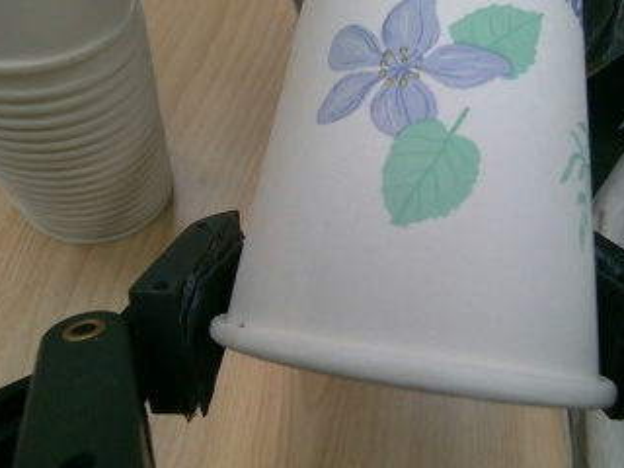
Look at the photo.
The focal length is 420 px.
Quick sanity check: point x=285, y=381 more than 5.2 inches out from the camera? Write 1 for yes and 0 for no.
1

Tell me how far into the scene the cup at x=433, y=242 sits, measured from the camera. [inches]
It's about 1.9 inches away.

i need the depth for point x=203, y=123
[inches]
The camera is 10.0 inches from point x=203, y=123.

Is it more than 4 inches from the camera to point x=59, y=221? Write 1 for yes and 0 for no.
1

